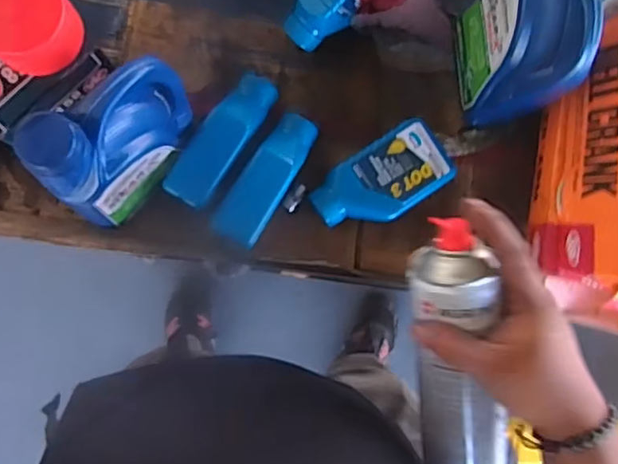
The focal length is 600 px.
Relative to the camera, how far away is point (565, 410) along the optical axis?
37.6cm

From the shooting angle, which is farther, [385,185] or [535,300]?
[385,185]

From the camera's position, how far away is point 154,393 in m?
0.556

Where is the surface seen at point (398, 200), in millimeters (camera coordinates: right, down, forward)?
(89, -32, 585)

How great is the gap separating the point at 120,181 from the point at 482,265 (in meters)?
0.288

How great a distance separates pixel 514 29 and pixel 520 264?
241 millimetres

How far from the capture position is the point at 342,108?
622mm

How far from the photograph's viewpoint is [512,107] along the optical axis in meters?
0.558

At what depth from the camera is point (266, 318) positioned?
1.267m

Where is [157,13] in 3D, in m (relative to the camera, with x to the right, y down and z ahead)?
(-0.157, -0.227, 0.615)

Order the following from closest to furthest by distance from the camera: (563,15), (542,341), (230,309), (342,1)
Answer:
(542,341), (563,15), (342,1), (230,309)

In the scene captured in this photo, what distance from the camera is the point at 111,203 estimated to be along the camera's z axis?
0.491m

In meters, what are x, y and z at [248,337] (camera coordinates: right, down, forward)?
(-0.127, 0.220, 1.268)

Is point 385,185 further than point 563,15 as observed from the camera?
Yes

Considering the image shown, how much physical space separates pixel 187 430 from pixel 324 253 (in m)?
0.208

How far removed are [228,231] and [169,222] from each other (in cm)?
8.5

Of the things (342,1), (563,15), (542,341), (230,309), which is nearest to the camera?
(542,341)

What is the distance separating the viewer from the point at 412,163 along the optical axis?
583 mm

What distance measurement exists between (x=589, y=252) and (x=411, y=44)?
11.09 inches

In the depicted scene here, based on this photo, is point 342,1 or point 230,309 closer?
point 342,1

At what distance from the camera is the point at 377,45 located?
0.628m

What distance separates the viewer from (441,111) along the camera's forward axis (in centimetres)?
62.6

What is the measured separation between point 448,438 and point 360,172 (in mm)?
254
